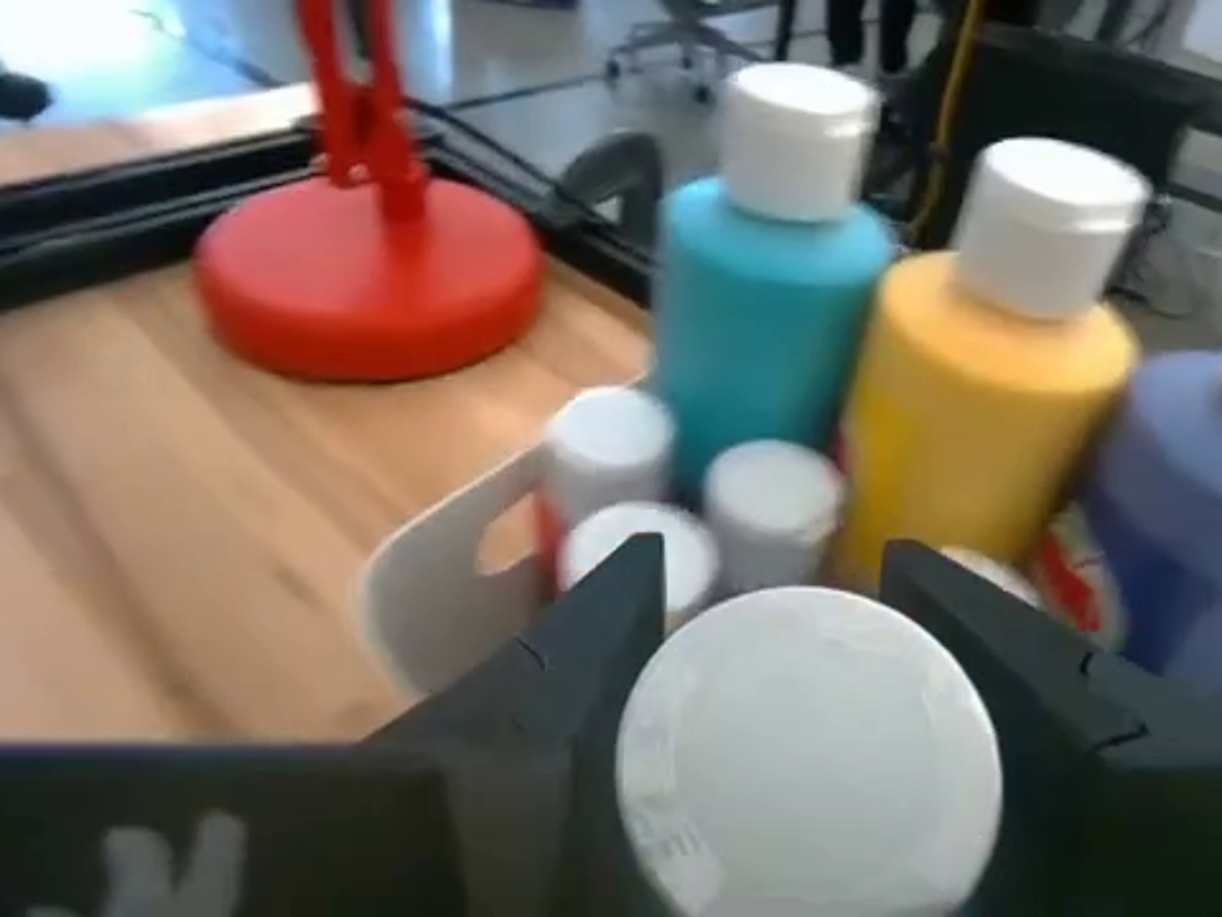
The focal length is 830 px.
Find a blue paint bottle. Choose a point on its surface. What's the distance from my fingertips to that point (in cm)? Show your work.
Where the fingertips would meet: pixel (791, 603), depth ~ 10.9 cm
Blue paint bottle: pixel (777, 250), depth ~ 16.1 cm
Ahead = object depth - fingertip depth = 16.1 - 10.9 = 5.2 cm
Right of the fingertips ~ 0.2 cm
Down from the fingertips ~ -6.0 cm
Total distance = sqrt(ahead**2 + right**2 + down**2) = sqrt(5.2**2 + 0.2**2 + (-6.0)**2) = 7.9 cm
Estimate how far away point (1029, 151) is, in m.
0.144
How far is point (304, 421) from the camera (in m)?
0.313
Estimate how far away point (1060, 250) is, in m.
0.136
